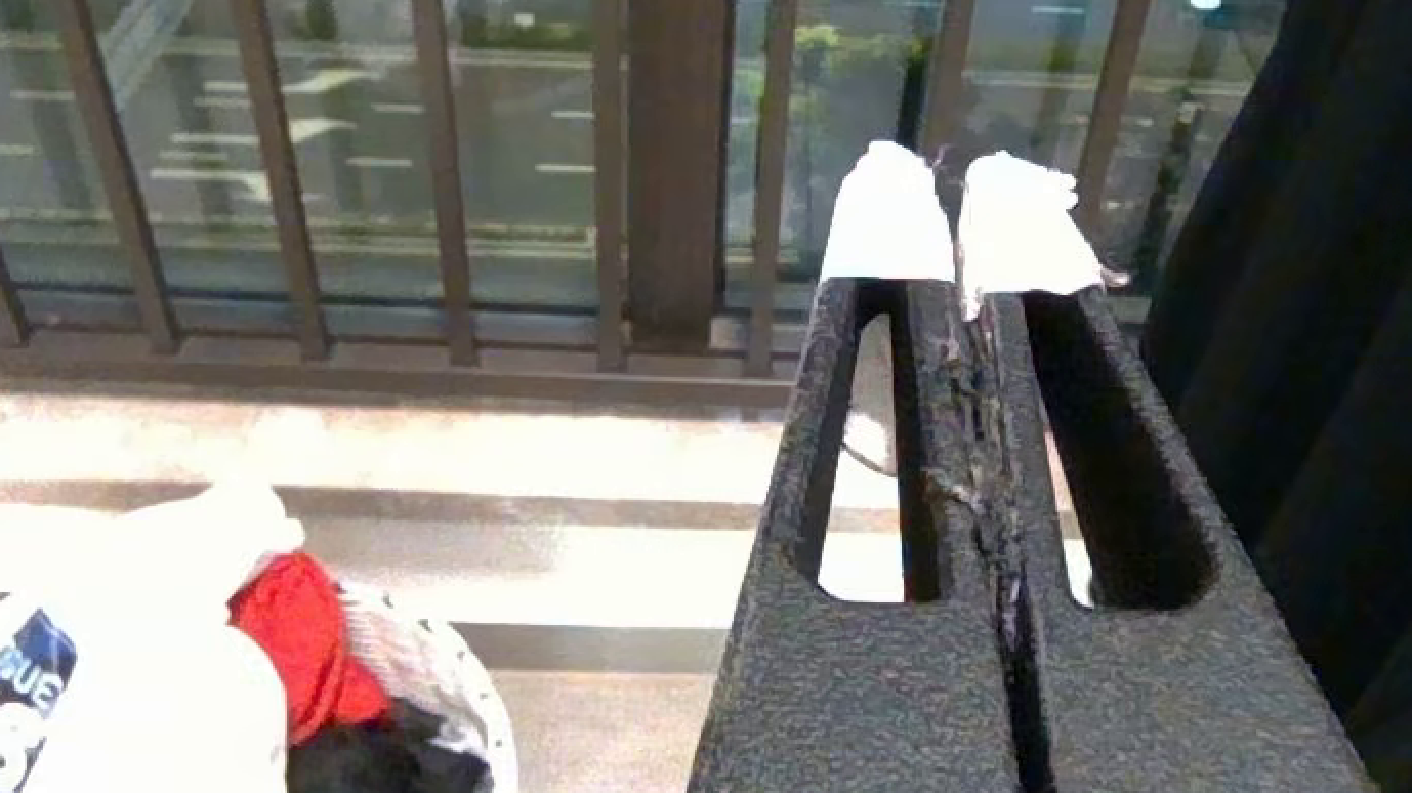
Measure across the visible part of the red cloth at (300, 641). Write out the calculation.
Physical span ≈ 11.0 cm
Opposite edges: (266, 568), (340, 724)
Span in the image = sqrt((340 - 266)^2 + (724 - 568)^2) = 173 px
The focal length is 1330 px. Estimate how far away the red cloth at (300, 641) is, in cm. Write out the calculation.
Distance from the camera = focal length * physical span / span in the image = 1330 * 11.0 / 173 = 84.6 cm
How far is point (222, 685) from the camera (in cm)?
76.2
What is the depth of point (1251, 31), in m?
1.020
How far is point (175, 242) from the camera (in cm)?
114.7
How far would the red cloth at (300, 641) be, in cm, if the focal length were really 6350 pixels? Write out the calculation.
Distance from the camera = focal length * physical span / span in the image = 6350 * 11.0 / 173 = 403.8 cm
